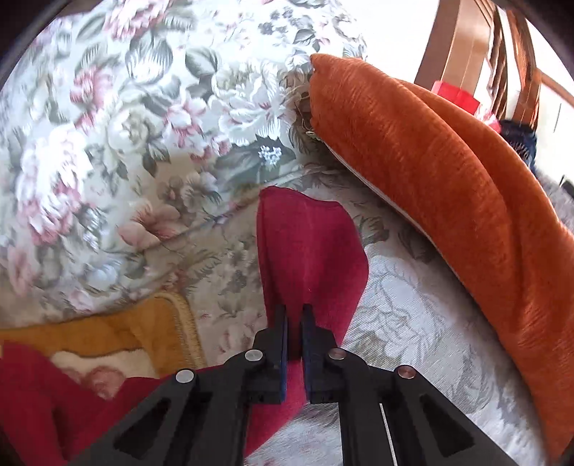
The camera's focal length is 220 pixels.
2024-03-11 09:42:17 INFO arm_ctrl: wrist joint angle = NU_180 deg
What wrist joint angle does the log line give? NU_180 deg
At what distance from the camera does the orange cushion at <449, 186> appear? That's 0.151 metres.
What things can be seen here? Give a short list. sofa, cushion, cloth, gripper fingers
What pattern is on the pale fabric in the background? flowers and leaves
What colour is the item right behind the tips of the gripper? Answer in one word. red
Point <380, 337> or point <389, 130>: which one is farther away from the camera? Point <389, 130>, I'd say.
